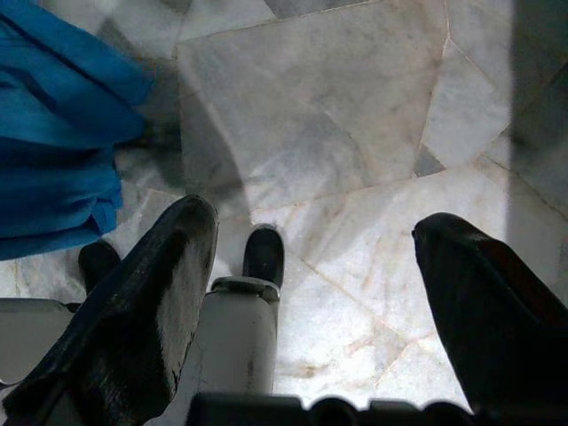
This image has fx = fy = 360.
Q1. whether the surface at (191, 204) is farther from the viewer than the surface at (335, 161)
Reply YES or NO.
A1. NO.

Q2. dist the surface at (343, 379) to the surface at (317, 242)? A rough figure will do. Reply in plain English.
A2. Looks like 26 centimeters.

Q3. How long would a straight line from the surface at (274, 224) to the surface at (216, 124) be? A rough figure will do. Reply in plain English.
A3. Estimated: 20 centimeters.

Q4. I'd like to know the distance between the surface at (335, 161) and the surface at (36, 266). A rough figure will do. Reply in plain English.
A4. The distance is about 56 centimeters.

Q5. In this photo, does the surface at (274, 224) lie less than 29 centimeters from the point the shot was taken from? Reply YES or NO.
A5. NO.

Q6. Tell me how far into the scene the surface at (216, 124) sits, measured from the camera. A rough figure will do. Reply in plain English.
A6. It's roughly 63 centimeters from the lens.

